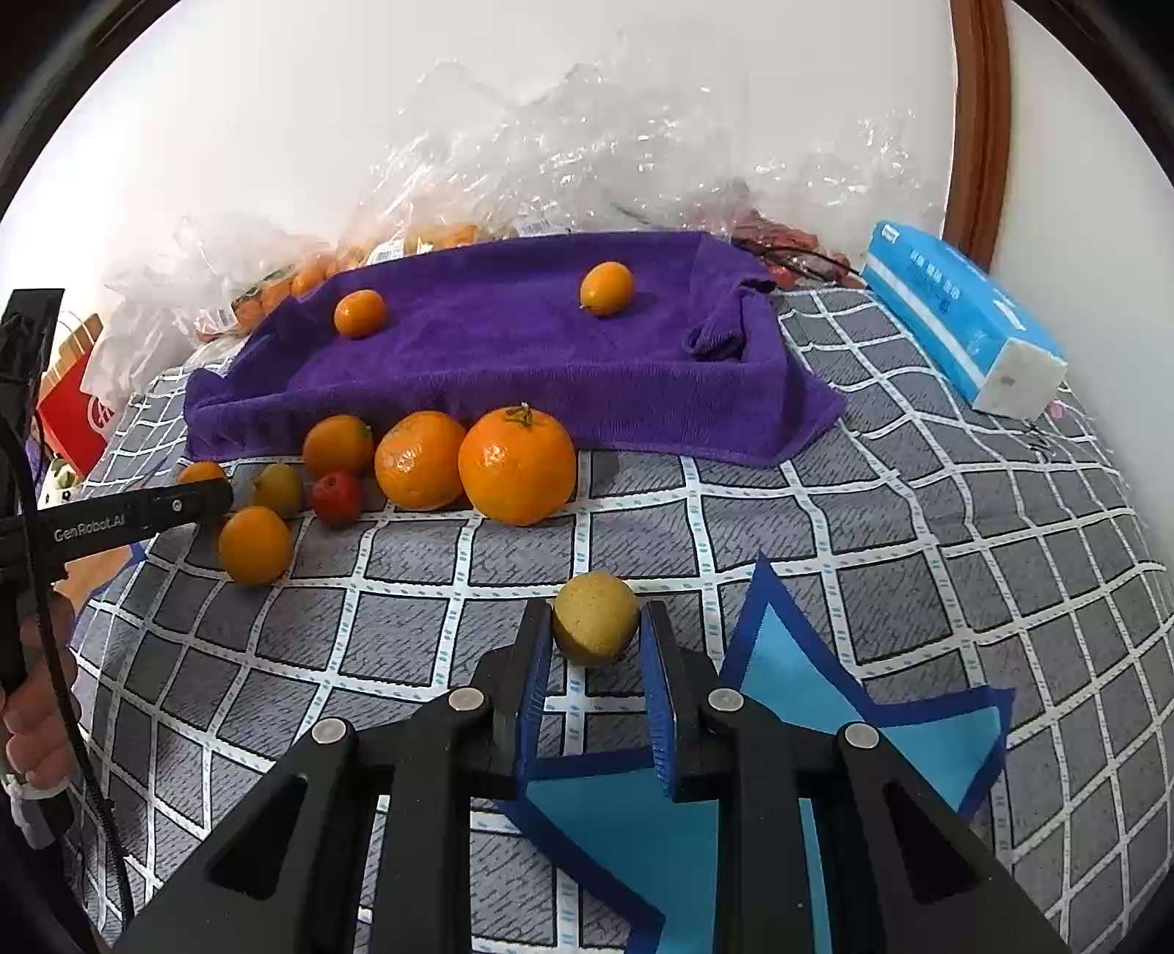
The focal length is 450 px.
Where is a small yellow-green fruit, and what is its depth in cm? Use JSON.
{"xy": [595, 618], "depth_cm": 11.1}
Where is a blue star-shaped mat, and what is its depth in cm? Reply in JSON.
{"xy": [789, 673], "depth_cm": 12.0}
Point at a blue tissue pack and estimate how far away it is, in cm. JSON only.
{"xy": [962, 323], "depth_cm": 18.3}
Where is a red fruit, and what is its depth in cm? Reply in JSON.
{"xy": [336, 497], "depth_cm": 16.7}
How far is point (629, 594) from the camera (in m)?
0.119
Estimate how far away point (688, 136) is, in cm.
27.4
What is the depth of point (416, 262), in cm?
31.9
